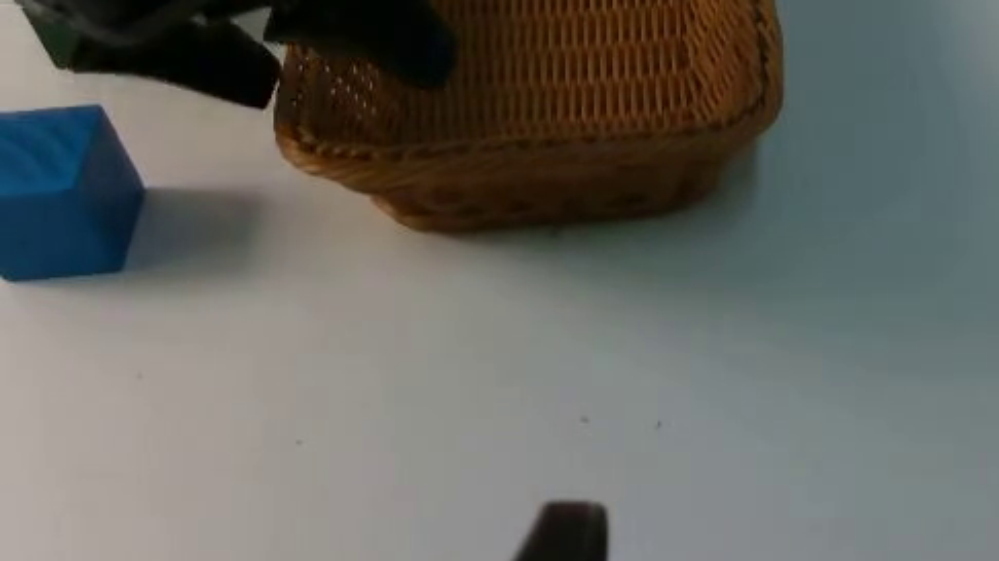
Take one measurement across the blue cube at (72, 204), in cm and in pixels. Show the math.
Physical span ≈ 6.9 cm
Opposite edges: (72, 107), (72, 276)
Span in the image = 276 − 107 = 169 px
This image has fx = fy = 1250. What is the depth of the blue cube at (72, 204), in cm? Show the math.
Depth = focal length × physical span ÷ span in the image = 1250 × 6.9 ÷ 169 = 51.0 cm
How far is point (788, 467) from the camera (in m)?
0.44
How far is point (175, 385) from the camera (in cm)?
48.3
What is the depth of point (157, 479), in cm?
45.6
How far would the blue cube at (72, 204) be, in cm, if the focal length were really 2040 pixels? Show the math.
Depth = focal length × physical span ÷ span in the image = 2040 × 6.9 ÷ 169 = 83.3 cm
